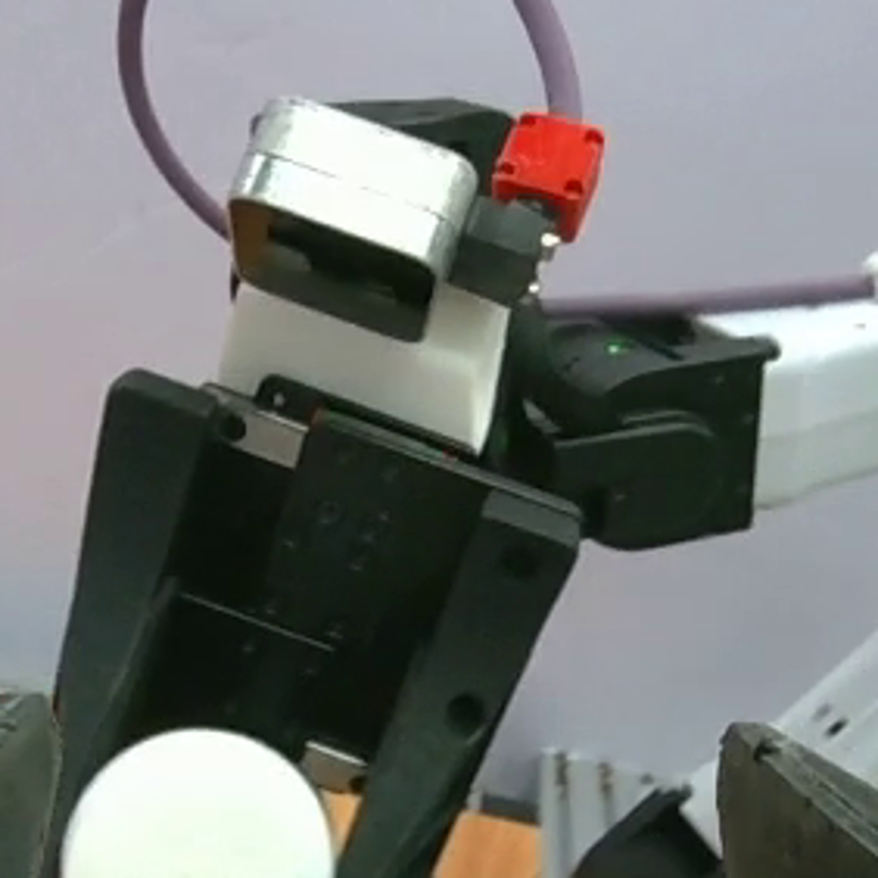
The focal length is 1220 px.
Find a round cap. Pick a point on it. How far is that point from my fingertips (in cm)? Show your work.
Where the fingertips would meet: pixel (380, 736), depth ~ 14.9 cm
Round cap: pixel (197, 845), depth ~ 20.3 cm
Ahead = object depth - fingertip depth = 20.3 - 14.9 = 5.4 cm
Right of the fingertips ~ -3.1 cm
Down from the fingertips ~ 2.5 cm
Straight-line distance = sqrt(ahead**2 + right**2 + down**2) = sqrt(5.4**2 + (-3.1)**2 + 2.5**2) = 6.7 cm
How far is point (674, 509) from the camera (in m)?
0.347
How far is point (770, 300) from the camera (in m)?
0.385
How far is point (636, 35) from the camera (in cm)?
65.0
